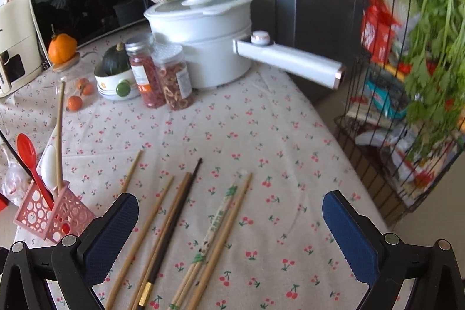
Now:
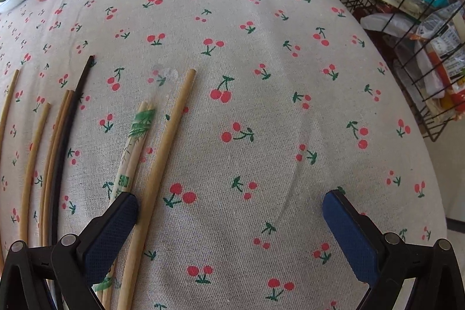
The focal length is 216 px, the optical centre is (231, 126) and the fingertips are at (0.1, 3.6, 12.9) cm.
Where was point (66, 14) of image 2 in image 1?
[176, 127]
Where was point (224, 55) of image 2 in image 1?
[268, 167]
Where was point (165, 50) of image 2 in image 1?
[241, 162]
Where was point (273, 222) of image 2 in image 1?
[285, 233]
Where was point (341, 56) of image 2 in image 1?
[324, 166]
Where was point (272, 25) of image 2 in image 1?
[291, 153]
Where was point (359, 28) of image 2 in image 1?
[338, 149]
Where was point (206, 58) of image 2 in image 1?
[260, 168]
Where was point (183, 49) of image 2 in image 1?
[249, 163]
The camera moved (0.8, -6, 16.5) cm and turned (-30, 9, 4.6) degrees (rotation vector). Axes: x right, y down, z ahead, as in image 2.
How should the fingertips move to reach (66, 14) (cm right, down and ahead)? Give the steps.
Same point in image 1: (176, 127)
Lens distortion: too large to triangulate
Depth ≈ 15.4 cm
Right of the camera ≈ -17.6 cm
Down from the camera ≈ -12.0 cm
Offset = (right, down, depth) − fingertips = (-17.6, -12.0, 15.4) − (0.1, 3.6, 12.9) = (-17.7, -15.6, 2.5) cm
Would the fingertips close on that exact spot? no
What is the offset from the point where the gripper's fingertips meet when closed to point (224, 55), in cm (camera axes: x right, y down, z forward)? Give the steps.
Same point in image 1: (268, 167)
Lens distortion: small
Corrected for the turn = (268, 167) rotated by (30, -9, -4.6) degrees = (232, 49)
Disparity in x = 232 − 224 = 8 px, too small to triangulate
Depth ≈ 13.6 cm
Right of the camera ≈ -0.5 cm
Down from the camera ≈ -4.7 cm
Offset = (right, down, depth) − fingertips = (-0.5, -4.7, 13.6) − (0.1, 3.6, 12.9) = (-0.6, -8.3, 0.7) cm
Would the fingertips close on that exact spot? no
